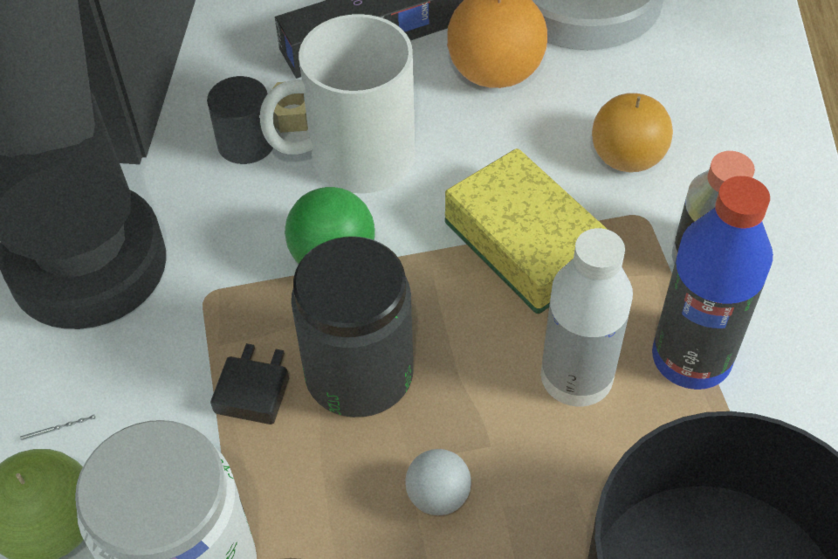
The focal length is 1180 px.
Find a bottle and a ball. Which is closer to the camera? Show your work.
Bottle: at (587, 320), depth ≈ 73.7 cm
Ball: at (326, 219), depth ≈ 84.1 cm
Compare the depths: 73.7 < 84.1
Closer to the camera: bottle
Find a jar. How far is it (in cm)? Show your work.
Pixel: (161, 497)
Edges: (76, 489), (236, 489)
Size in pixels = 236 - 76 = 160 px
Real size ≈ 8.8 cm
Depth = focal length × real size / size in pixels = 1180 × 8.8 / 160 = 64.9 cm
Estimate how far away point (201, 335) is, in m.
0.861
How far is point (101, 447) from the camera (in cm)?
66.9
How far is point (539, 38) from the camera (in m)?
0.960
